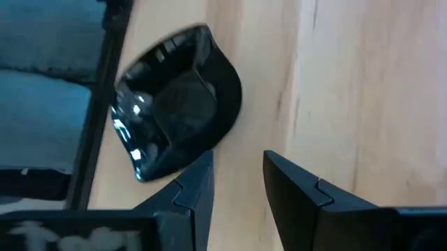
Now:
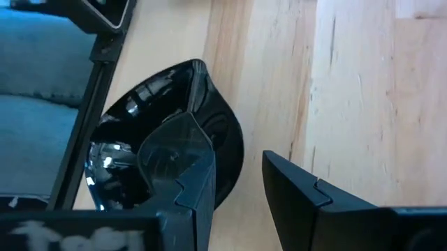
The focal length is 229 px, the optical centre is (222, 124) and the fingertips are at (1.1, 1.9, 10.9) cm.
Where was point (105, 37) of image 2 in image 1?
[114, 4]
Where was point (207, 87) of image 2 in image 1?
[211, 49]
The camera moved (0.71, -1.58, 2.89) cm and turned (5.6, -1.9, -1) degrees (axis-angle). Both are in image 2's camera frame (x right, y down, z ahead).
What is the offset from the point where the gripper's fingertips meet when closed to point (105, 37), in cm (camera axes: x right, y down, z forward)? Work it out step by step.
Same point in image 1: (114, 4)
Lens distortion: small
Without the rotation = (114, 4) rotated by (-5.6, 1.9, 1) degrees = (129, 31)
Parallax in x = 129 - 105 = 24 px
Pixels from centre = 129 - 222 = -93 px
Depth = (focal length * move right - pixels from centre * move ahead) / parallax = (229 * 0.71 - (-93) * 2.89) / 24 = (162.59 - (-268.77)) / 24 = 431.36 / 24 = 18.0 cm
Right of the camera: about -9.4 cm
Down from the camera: about -7.0 cm
Offset = (right, down, depth) - fingertips = (-9.4, -7.0, 18.0) - (1.1, 1.9, 10.9) = (-10.5, -8.9, 7.1) cm
Between the fingers? no
